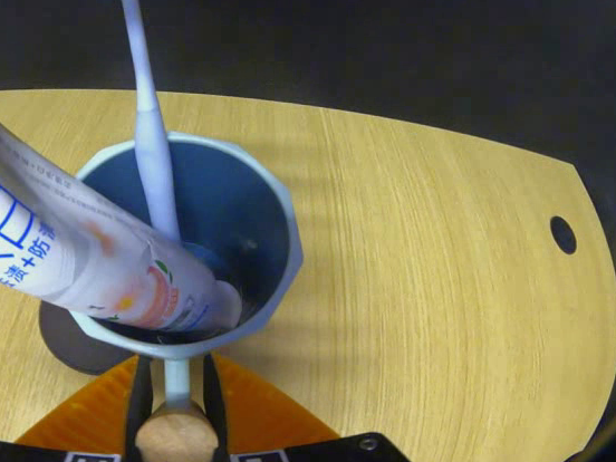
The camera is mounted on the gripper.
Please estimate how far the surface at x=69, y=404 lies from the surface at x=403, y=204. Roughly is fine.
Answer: around 0.26 meters
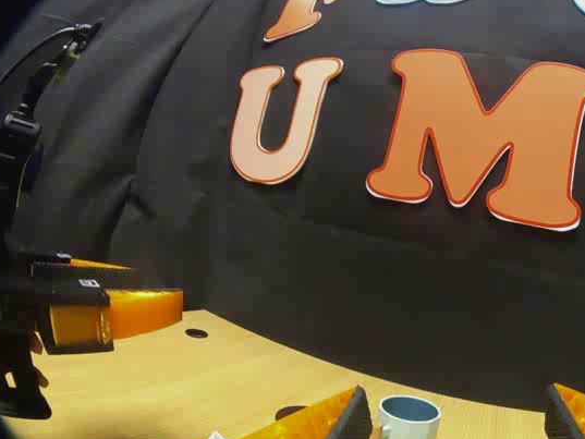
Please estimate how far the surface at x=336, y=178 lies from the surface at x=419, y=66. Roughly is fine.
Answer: around 0.29 meters
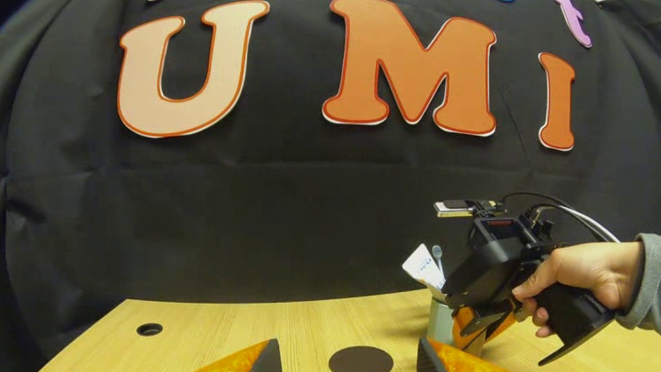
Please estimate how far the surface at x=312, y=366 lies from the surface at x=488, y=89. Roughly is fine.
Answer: around 0.70 meters
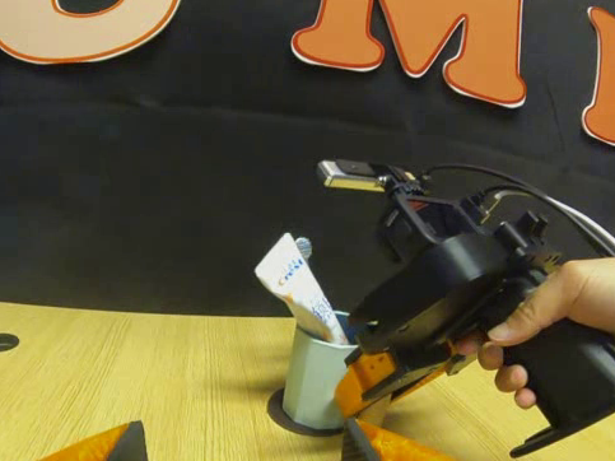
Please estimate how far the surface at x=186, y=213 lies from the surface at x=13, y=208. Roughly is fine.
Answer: around 0.25 meters
